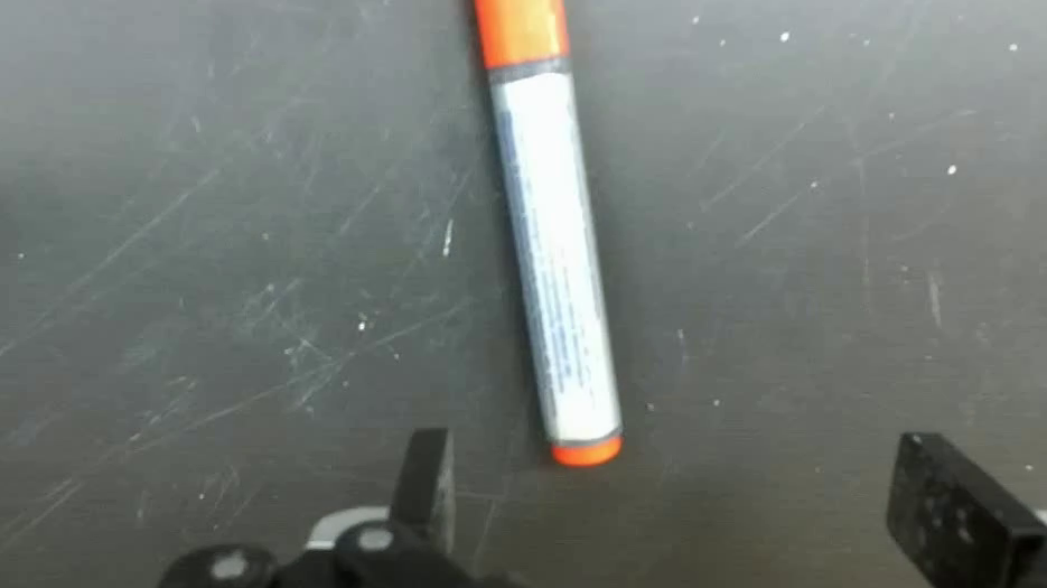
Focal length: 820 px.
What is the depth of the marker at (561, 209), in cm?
19.0
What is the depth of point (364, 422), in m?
0.208
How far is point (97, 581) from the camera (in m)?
0.212
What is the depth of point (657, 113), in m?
0.194
